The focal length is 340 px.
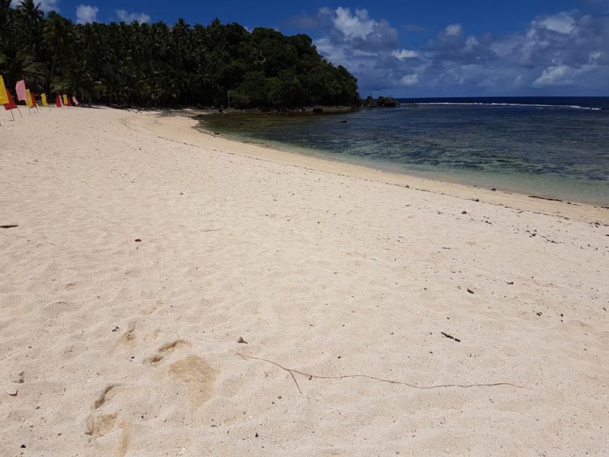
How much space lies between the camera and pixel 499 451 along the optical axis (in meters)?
2.15

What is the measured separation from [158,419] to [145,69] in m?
59.0

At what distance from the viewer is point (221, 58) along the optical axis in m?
72.0

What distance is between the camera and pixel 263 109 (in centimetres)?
6575

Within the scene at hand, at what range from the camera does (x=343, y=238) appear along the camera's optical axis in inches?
221

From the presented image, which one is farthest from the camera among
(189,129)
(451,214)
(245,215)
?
(189,129)

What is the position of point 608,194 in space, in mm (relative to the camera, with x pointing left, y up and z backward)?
(-10157, 1131, -11445)

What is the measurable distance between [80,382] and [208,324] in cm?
106

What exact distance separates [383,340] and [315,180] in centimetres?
740

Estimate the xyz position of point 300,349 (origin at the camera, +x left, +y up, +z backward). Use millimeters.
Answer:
(36, -1043, -2961)

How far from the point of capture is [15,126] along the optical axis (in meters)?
14.2

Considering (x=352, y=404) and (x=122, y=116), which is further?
(x=122, y=116)

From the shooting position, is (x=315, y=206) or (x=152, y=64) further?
(x=152, y=64)

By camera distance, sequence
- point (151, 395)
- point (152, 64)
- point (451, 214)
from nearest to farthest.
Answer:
point (151, 395)
point (451, 214)
point (152, 64)

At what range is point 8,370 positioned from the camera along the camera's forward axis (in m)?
2.39

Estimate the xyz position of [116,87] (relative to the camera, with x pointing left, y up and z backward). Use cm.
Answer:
(2507, 1876, -4578)

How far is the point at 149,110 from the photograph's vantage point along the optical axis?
49.2 meters

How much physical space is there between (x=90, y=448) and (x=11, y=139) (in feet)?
41.9

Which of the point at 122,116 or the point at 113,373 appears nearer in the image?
the point at 113,373

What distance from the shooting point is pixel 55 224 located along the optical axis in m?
4.90

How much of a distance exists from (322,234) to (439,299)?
2337mm

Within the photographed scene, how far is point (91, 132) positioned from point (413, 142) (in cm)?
2016

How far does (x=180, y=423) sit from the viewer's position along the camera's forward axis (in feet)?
7.18
